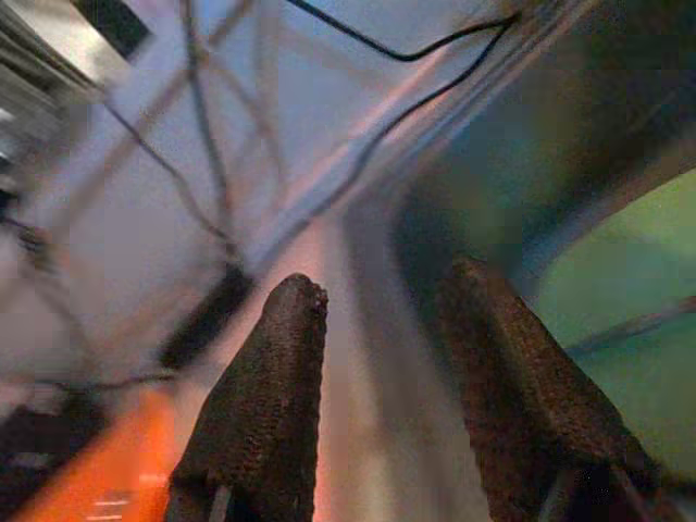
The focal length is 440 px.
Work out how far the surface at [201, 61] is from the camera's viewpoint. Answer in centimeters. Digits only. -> 40.3
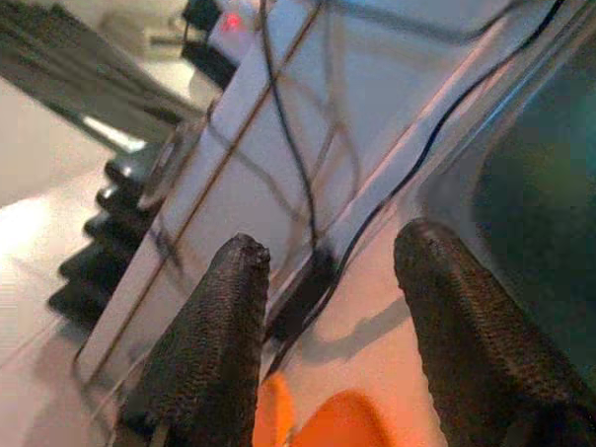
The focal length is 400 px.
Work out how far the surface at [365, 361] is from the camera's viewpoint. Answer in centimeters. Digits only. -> 30.5
